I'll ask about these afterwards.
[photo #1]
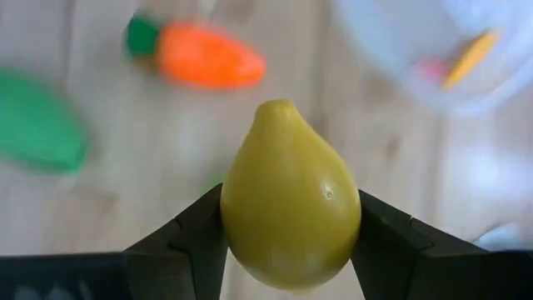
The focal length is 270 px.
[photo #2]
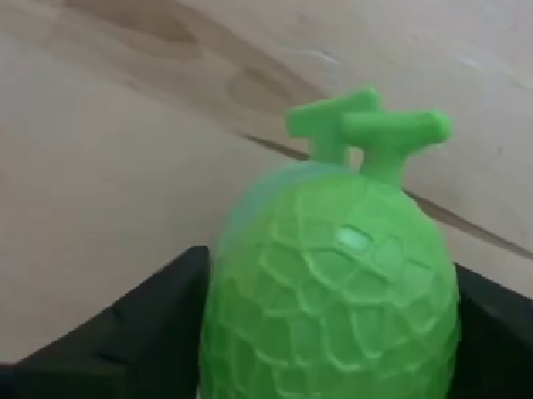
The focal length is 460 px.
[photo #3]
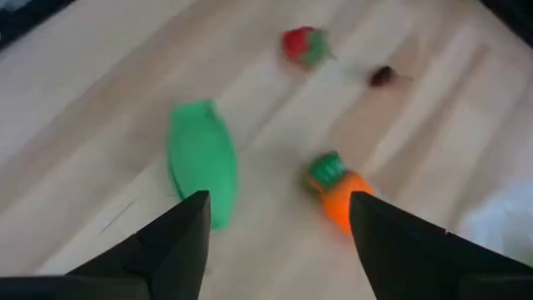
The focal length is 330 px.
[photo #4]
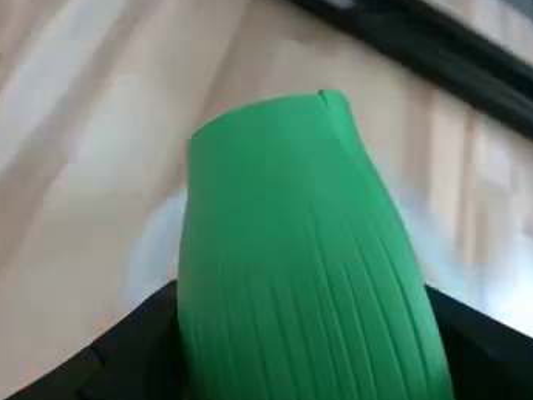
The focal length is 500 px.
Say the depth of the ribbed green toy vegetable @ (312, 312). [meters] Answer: 0.072
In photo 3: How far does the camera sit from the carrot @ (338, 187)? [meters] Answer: 0.242
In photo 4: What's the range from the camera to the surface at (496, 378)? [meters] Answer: 0.070
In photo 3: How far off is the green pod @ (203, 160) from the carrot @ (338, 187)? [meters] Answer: 0.099
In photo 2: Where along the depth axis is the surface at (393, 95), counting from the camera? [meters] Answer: 0.113
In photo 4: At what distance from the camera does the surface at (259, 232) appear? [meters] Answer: 0.079
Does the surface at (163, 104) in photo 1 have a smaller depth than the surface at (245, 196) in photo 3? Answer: yes
